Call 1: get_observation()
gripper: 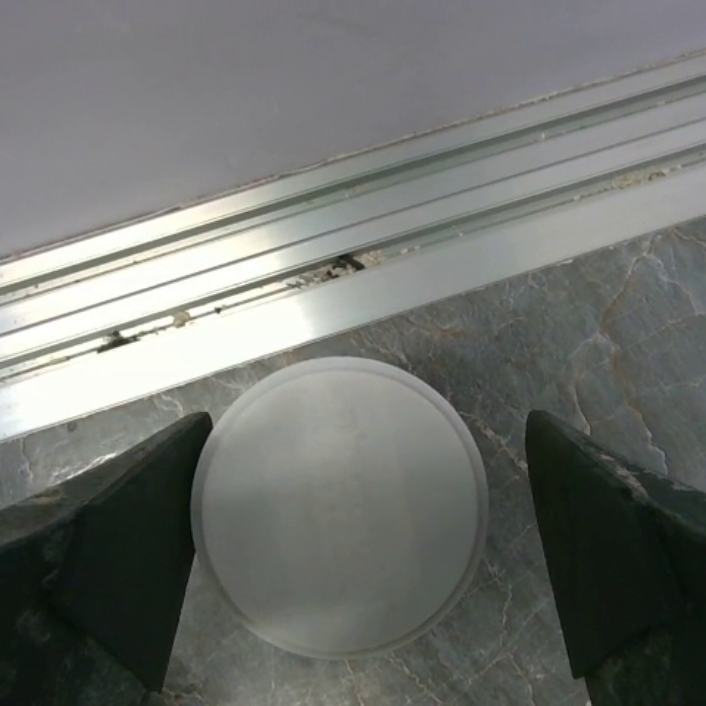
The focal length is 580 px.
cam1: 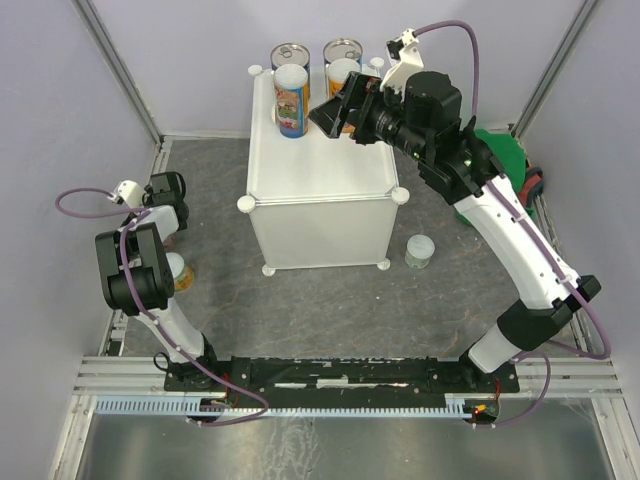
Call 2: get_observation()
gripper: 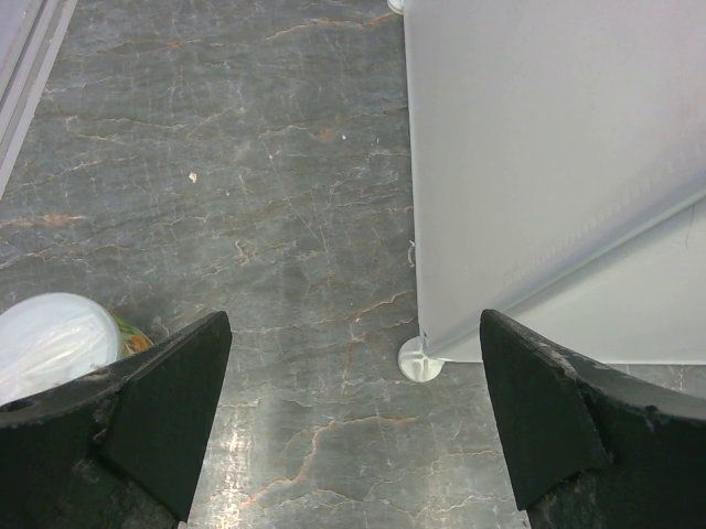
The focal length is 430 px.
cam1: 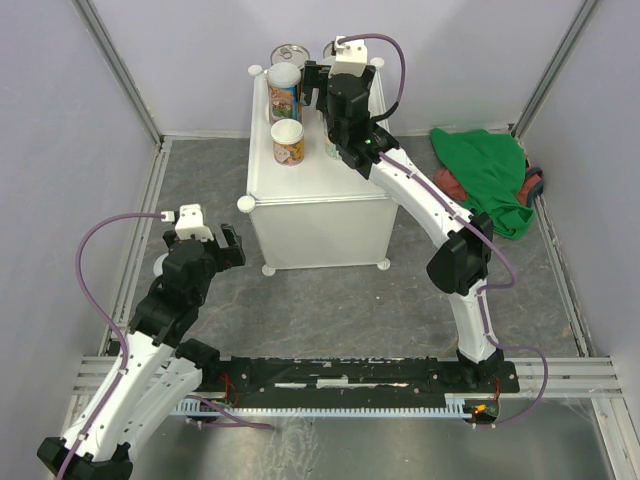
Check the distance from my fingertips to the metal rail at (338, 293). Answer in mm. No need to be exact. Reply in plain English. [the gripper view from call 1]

Something like 80 millimeters.

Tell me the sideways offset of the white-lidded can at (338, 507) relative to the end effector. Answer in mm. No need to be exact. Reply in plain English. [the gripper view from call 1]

It's 6 millimeters to the left.

